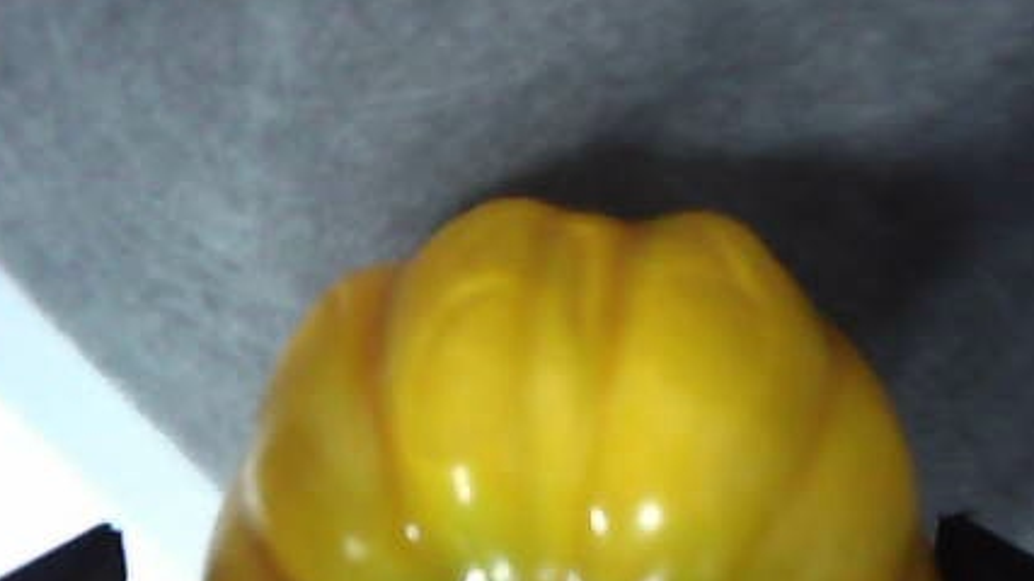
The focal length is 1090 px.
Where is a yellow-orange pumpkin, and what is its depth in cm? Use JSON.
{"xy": [582, 514], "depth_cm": 9.8}
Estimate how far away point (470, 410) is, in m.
0.10
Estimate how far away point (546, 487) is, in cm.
9.9
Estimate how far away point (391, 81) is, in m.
0.14
